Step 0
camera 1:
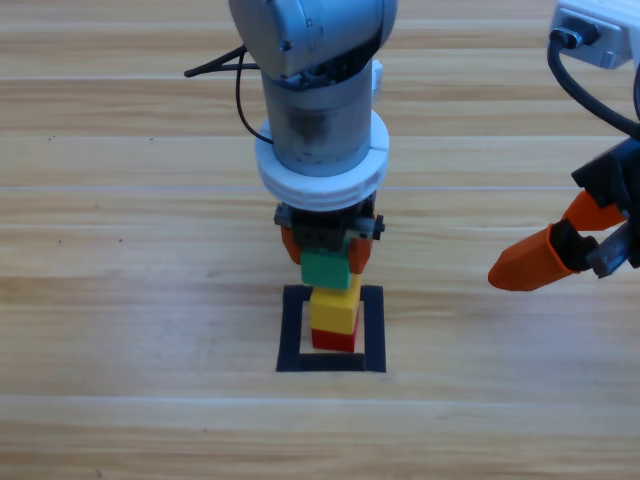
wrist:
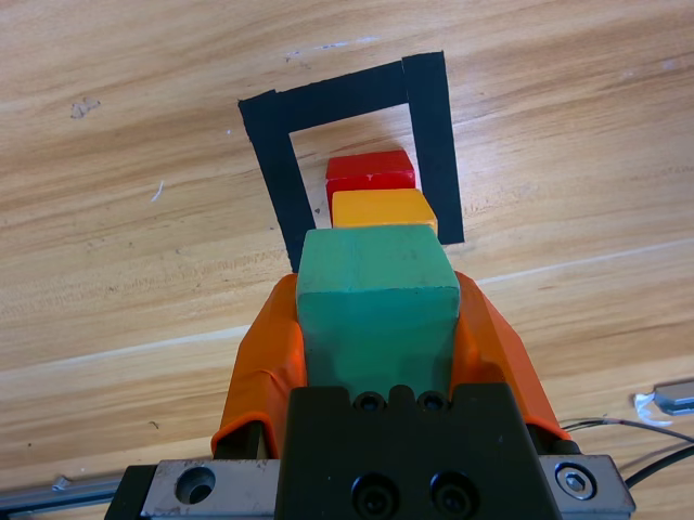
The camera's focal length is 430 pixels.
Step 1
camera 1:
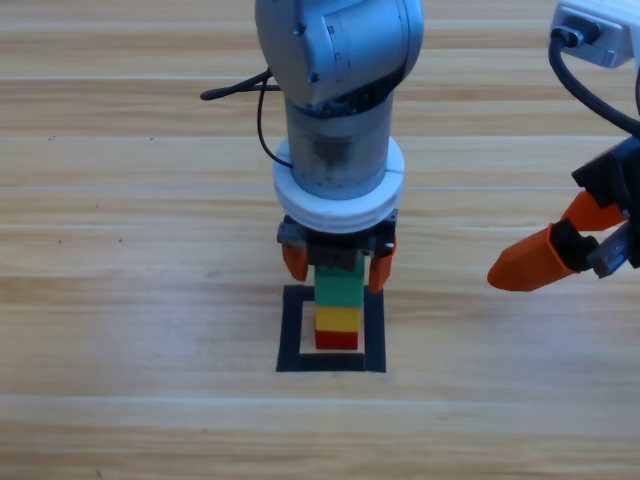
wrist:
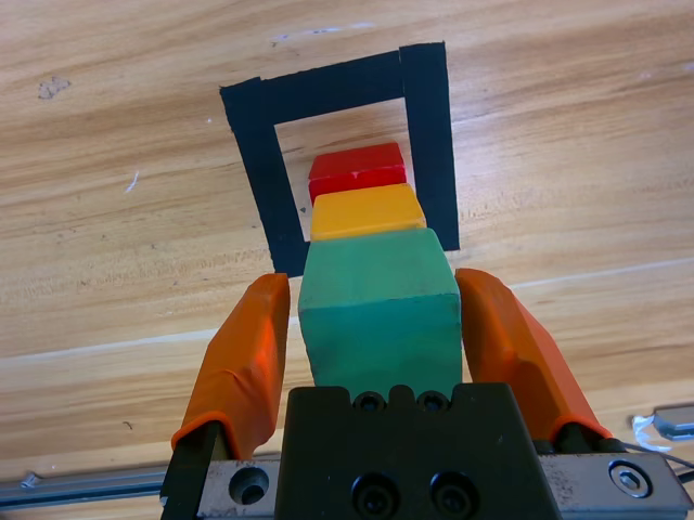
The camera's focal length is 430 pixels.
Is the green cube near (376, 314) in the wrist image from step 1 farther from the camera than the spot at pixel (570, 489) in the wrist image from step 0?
yes
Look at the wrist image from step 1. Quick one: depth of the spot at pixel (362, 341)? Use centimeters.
roughly 11.6 cm
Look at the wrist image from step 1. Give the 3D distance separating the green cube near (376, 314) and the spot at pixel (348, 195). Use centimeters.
roughly 6.5 cm
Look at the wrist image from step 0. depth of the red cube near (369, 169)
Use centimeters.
roughly 19.5 cm
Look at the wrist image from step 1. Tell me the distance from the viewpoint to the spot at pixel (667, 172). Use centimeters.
roughly 20.8 cm
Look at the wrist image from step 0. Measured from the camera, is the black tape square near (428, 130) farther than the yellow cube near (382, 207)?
yes
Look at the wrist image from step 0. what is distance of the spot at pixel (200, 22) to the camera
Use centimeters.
roughly 19.6 cm
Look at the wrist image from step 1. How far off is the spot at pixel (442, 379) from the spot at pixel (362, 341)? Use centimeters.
roughly 2.7 cm
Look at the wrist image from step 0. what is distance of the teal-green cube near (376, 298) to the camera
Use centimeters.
roughly 11.1 cm
